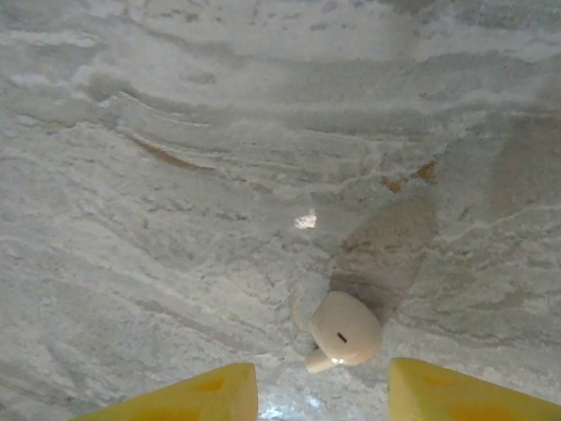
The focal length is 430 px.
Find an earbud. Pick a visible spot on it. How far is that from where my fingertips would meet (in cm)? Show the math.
Where the fingertips would meet: pixel (323, 381), depth ≈ 9.3 cm
Earbud: pixel (344, 328), depth ≈ 10.1 cm
Ahead = object depth − fingertip depth = 10.1 − 9.3 = 0.8 cm
Right of the fingertips ≈ 0.5 cm
Down from the fingertips ≈ -1.0 cm
Distance = √(ahead² + right² + down²) = √(0.8² + 0.5² + (-1.0)²) = 1.4 cm
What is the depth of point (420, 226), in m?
0.092
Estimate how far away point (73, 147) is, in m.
0.116
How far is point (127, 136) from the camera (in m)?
0.108
